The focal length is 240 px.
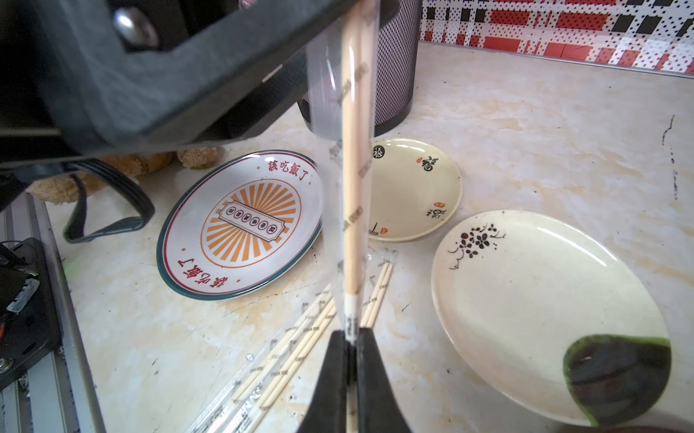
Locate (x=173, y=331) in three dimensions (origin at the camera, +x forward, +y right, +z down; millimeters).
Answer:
(235, -171, 107)

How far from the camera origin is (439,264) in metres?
0.225

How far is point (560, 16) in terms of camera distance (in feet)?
1.389

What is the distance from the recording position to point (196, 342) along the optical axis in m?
0.224

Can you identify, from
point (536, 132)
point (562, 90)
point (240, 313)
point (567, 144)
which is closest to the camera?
point (240, 313)

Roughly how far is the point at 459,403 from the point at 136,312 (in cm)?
31.4

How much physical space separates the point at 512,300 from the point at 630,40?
486mm

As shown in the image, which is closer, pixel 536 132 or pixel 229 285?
pixel 229 285

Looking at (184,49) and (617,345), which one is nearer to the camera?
(184,49)

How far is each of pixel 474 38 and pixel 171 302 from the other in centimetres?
70.3

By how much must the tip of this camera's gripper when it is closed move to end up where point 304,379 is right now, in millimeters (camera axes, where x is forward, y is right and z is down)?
(99, -36, 74)

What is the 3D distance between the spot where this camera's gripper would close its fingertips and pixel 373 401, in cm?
3.3

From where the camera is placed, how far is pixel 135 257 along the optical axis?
11.72 inches

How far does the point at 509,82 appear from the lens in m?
0.413

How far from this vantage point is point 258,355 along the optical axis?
20.7 centimetres

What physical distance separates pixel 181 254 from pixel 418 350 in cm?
26.3

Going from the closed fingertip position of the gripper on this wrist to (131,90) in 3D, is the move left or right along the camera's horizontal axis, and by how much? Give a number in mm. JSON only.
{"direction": "left", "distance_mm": 51}

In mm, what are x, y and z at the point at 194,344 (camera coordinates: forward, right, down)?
(224, -143, 113)

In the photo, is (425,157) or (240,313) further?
(425,157)

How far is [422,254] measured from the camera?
244 mm

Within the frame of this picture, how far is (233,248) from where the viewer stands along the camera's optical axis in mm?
276

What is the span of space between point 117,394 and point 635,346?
404 mm

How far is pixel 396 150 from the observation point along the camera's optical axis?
0.333 metres

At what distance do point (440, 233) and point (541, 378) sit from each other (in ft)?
0.424

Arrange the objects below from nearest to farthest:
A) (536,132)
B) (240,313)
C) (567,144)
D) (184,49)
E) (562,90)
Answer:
(184,49)
(240,313)
(567,144)
(536,132)
(562,90)

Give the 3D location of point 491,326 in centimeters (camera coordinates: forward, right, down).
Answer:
(19.6, 11.5, 8.6)

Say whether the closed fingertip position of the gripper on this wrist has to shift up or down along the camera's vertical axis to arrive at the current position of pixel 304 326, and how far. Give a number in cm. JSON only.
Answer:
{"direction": "down", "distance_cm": 4.3}
